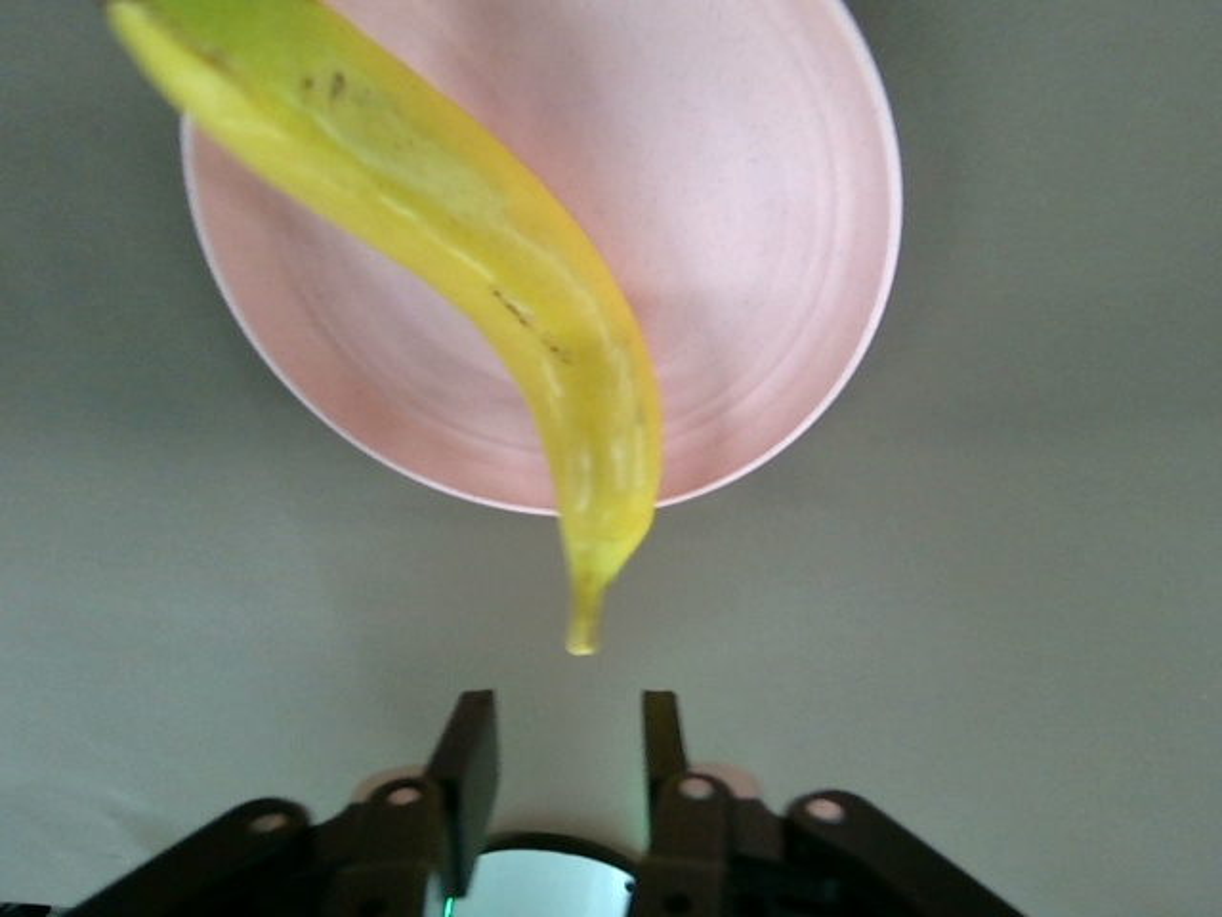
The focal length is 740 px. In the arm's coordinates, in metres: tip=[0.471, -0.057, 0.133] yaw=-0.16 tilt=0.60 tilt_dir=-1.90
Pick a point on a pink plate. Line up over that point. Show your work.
Pink plate: pixel (715, 134)
Going straight down, the gripper lands at: (599, 529)
Gap right in the image ≈ 0.026 m
Gap up in the image ≈ 0.089 m
Image right, in the arm's axes = (cos(yaw), sin(yaw)) = (cos(-0.16), sin(-0.16)) = (0.987, -0.159)
Image up, in the arm's axes = (-sin(yaw), cos(yaw)) = (0.159, 0.987)
Move = gap right × image right + gap up × image up = 0.026 × (0.987, -0.159) + 0.089 × (0.159, 0.987) = (0.040, 0.084) m
Goal = tip + move = (0.471, -0.057) + (0.040, 0.084) = (0.511, 0.027) m
Length of the move = √(0.040² + 0.084²) = 0.093 m
Lined up to begin with (within 0.02 m)? 0.093 ≥ 0.02, so no
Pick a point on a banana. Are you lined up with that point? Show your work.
Banana: pixel (281, 81)
Going straight down, the gripper lands at: (599, 529)
Gap right in the image ≈ -0.067 m
Gap up in the image ≈ 0.114 m
Image right, in the arm's axes = (cos(yaw), sin(yaw)) = (cos(-0.16), sin(-0.16)) = (0.987, -0.159)
Image up, in the arm's axes = (-sin(yaw), cos(yaw)) = (0.159, 0.987)
Move = gap right × image right + gap up × image up = -0.067 × (0.987, -0.159) + 0.114 × (0.159, 0.987) = (-0.048, 0.123) m
Goal = tip + move = (0.471, -0.057) + (-0.048, 0.123) = (0.423, 0.066) m
Length of the move = √((-0.048)² + 0.123²) = 0.132 m
Lined up (within 0.02 m)? 0.132 ≥ 0.02, so no
